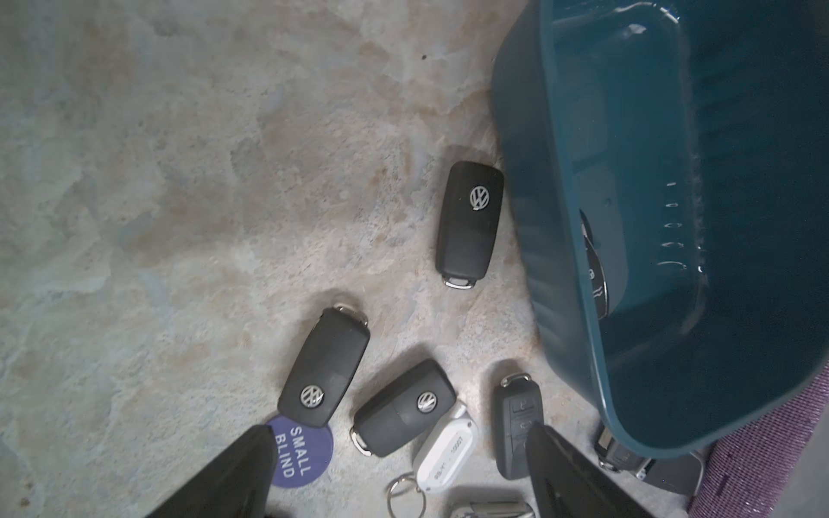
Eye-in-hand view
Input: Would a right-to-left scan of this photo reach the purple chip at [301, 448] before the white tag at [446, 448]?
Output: no
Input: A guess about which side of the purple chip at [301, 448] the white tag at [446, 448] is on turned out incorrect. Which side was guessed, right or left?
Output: left
